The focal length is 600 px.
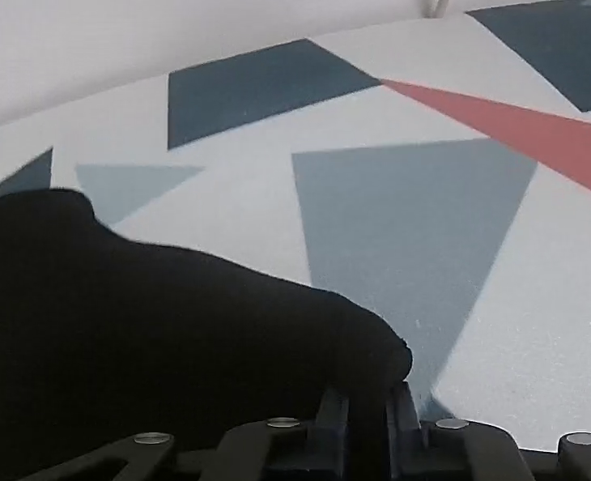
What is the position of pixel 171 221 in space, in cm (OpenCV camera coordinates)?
(-5.1, -0.8, 24.8)

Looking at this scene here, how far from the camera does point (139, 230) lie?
9.71 inches

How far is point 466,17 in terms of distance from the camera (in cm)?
34.2

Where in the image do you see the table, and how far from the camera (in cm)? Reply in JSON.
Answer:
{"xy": [558, 295], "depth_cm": 19.8}

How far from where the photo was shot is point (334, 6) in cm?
34.0

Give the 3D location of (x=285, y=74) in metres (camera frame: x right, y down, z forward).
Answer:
(-0.007, -0.088, 0.318)

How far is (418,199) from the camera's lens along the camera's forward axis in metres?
0.239

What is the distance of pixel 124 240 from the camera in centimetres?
24.2

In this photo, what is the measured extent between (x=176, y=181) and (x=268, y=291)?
0.093 m

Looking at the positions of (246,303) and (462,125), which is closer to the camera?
(246,303)

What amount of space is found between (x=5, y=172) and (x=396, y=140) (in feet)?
0.654

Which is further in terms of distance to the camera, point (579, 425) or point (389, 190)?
point (389, 190)

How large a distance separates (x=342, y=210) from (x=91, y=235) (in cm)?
10.4

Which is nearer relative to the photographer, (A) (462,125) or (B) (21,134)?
(A) (462,125)

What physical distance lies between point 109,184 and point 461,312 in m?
0.167

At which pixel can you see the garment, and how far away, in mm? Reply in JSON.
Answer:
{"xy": [31, 336], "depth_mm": 199}

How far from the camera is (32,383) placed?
184mm

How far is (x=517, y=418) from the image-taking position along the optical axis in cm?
16.9

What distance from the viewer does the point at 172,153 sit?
0.925 feet
